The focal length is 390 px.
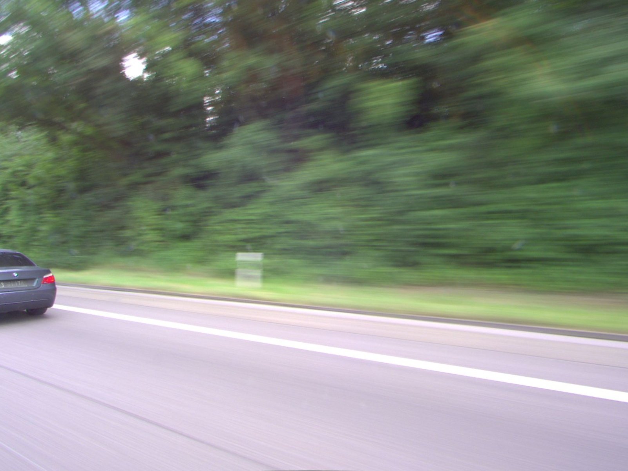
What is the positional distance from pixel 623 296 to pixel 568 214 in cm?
197

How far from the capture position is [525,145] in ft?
34.3

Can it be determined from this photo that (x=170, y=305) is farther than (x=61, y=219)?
No

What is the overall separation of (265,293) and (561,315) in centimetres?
672

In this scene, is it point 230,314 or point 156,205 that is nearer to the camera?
point 230,314

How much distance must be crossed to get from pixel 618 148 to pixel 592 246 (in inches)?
92.4

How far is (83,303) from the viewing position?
9.83m

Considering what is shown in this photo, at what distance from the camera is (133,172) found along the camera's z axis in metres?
19.5

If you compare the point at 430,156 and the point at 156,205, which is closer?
the point at 430,156

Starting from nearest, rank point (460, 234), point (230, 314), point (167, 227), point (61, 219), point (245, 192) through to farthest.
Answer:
point (230, 314)
point (460, 234)
point (245, 192)
point (167, 227)
point (61, 219)

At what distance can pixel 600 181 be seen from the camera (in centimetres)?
891

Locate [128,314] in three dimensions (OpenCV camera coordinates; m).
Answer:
(-4.06, 1.67, 8.35)

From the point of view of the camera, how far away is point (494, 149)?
12.6 metres

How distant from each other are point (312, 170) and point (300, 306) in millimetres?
5237

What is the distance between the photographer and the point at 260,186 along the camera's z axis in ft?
48.7

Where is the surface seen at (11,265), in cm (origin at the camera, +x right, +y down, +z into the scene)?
(-581, 55, 731)

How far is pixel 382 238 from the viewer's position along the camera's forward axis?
1151 cm

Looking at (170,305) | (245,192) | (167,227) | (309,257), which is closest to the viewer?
(170,305)

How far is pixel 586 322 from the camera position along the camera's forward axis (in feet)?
21.9

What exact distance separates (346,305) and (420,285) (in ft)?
9.00

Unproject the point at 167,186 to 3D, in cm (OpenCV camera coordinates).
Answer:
(-691, -223, 1806)

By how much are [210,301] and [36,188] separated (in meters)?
18.3

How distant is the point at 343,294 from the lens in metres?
9.86
